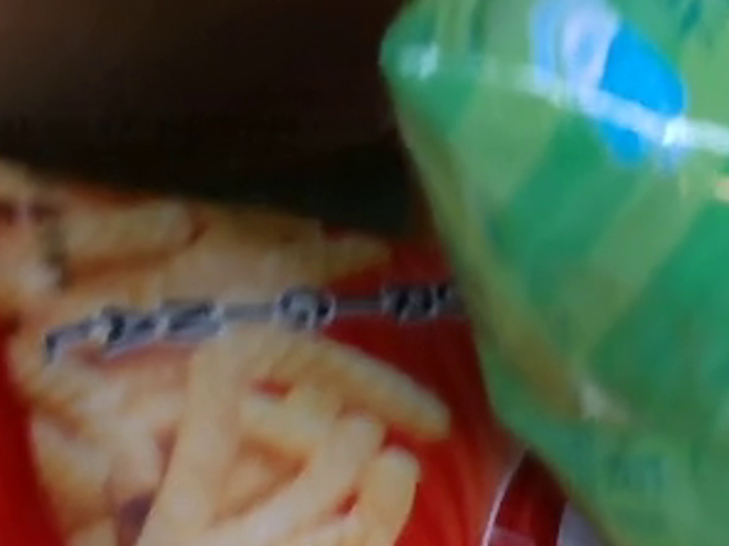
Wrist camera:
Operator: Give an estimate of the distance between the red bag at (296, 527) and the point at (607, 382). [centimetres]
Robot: My estimate is 6.4 cm.
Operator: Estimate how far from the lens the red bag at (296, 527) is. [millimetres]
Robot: Its depth is about 226 mm.
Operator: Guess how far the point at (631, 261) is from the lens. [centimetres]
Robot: The camera is 16.0 cm from the point at (631, 261).
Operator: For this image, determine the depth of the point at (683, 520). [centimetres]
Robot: About 20.6 cm.
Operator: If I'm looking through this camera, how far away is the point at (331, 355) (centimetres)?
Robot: Looks like 24.1 cm.
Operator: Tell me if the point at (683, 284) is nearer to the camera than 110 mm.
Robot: No.
